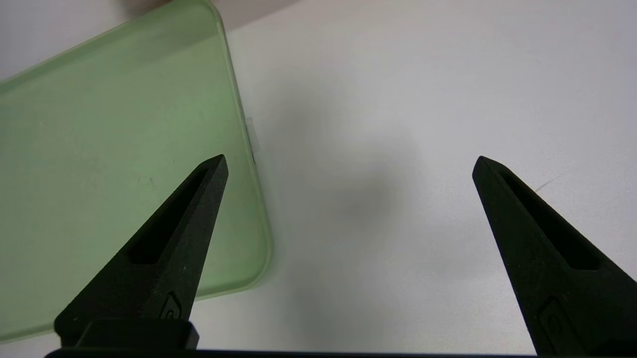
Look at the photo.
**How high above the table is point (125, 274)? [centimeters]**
19.6 centimetres.

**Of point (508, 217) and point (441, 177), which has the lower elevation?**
Point (441, 177).

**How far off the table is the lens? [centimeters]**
25.4 centimetres.

